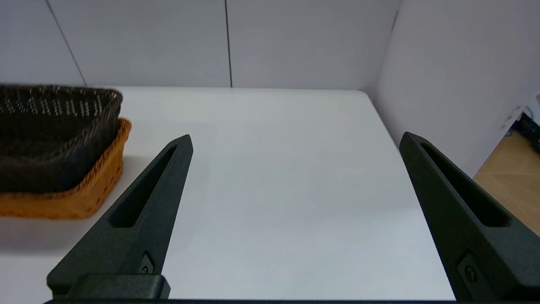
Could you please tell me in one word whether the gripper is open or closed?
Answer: Open
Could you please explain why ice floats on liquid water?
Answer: Ice floats because it is less dense than liquid water.
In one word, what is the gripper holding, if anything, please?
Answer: Nothing
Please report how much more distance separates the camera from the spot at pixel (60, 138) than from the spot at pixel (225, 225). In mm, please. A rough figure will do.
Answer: Roughly 87 mm.
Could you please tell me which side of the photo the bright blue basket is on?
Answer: There is no bright blue basket, but a dark basket and an orange-tan one are on the left side of the photo.
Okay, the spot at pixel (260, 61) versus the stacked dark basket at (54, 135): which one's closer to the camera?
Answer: The stacked dark basket at (54, 135).
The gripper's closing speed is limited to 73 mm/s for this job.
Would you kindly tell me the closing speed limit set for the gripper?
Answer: The gripper's closing speed is limited to 73 mm/s.
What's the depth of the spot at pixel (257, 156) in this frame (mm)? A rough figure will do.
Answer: Roughly 515 mm.
